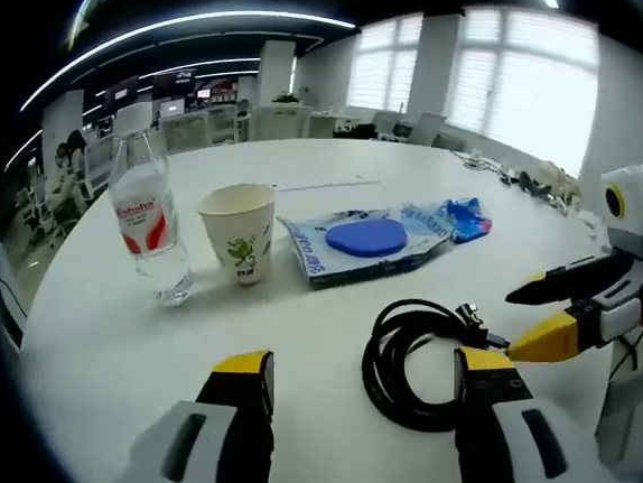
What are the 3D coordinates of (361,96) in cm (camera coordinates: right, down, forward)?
(62.8, -265.1, 371.5)

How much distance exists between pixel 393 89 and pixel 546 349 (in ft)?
12.85

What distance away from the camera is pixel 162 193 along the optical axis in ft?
0.50

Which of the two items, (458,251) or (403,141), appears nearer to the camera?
(458,251)

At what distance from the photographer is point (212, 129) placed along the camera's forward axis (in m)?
2.57

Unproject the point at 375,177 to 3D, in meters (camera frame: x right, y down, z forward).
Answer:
(0.129, -0.156, 0.551)

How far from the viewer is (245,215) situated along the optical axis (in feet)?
0.59

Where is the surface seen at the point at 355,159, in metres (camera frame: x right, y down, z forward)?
(0.100, -0.252, 0.694)

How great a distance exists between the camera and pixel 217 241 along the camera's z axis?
191mm

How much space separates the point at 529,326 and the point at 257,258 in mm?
301

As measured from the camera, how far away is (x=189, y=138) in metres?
1.52

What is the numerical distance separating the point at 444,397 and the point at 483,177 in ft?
3.10

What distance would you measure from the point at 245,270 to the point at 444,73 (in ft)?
10.45

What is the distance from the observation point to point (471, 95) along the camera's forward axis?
6.137 ft

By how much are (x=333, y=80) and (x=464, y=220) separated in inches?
209.79

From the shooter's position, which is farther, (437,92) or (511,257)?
(437,92)

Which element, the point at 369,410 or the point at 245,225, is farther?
the point at 245,225

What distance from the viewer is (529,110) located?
1318 mm

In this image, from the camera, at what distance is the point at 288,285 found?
0.23 metres

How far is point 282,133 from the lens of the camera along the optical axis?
72.43 inches

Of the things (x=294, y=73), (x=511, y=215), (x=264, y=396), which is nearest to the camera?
(x=264, y=396)

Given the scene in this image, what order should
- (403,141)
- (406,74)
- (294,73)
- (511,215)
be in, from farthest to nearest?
(294,73) > (406,74) > (403,141) > (511,215)

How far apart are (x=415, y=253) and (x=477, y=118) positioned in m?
2.63
